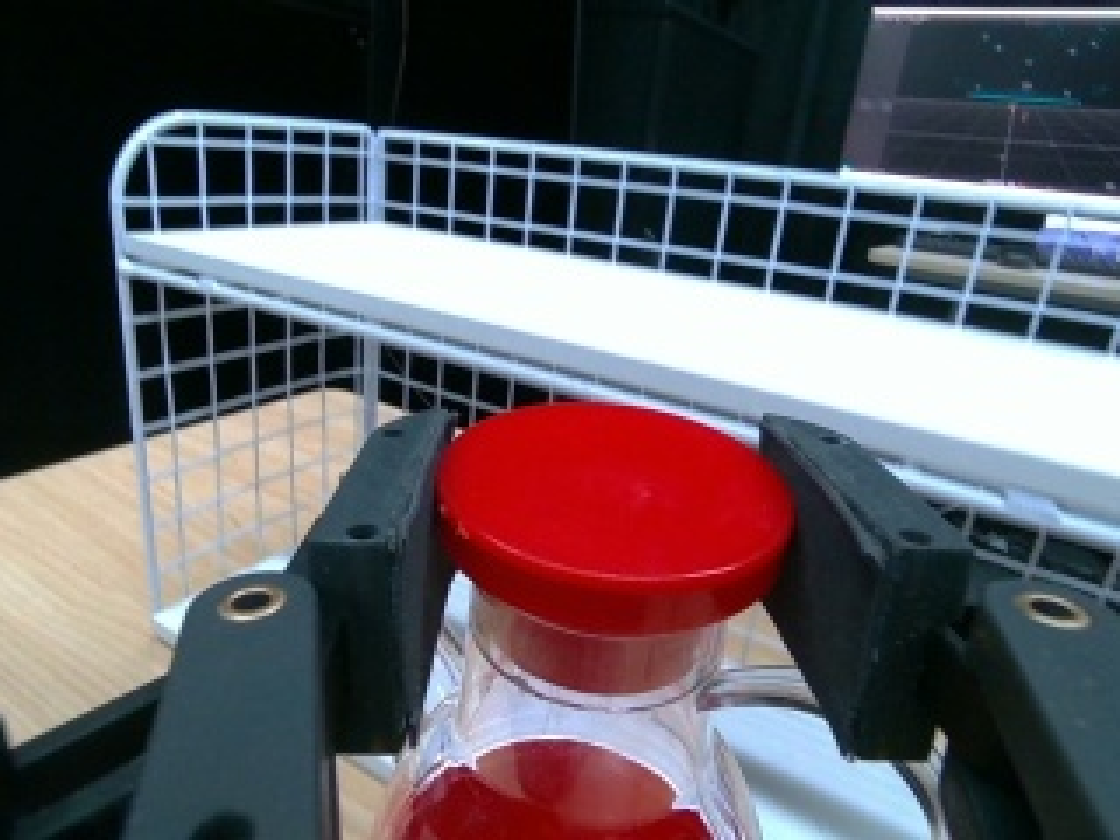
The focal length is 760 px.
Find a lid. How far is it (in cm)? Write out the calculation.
Position in the image: (617, 516)
Edge pixels: (442, 518), (792, 518)
Span in the image = 792 − 442 = 350 px
Real span ≈ 3.9 cm
Distance from the camera = focal length × real span / span in the image = 760 × 3.9 / 350 = 8.5 cm
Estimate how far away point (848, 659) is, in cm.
7.8
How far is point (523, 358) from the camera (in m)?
0.23
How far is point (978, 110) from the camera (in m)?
1.53
